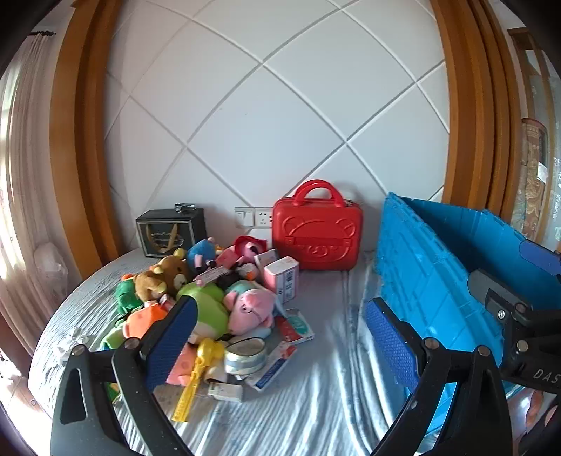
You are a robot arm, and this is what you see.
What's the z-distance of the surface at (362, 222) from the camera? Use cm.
65

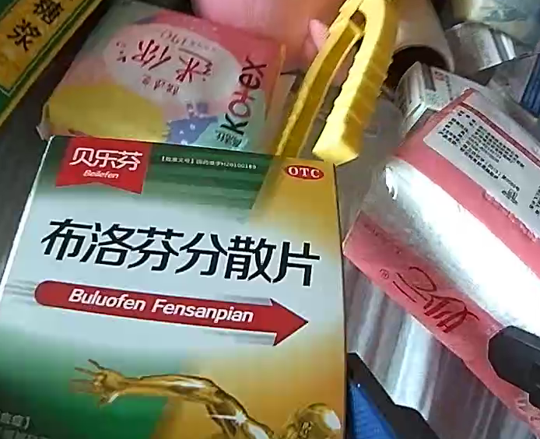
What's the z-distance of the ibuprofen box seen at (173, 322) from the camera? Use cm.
10

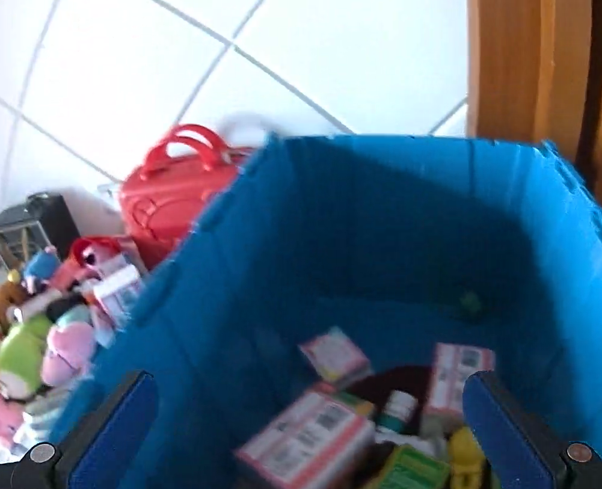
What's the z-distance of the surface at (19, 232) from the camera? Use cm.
81

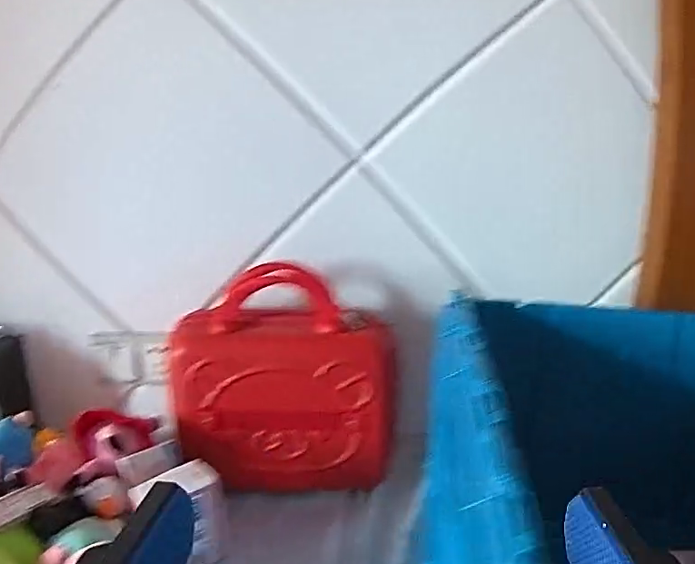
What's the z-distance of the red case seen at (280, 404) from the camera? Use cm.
67

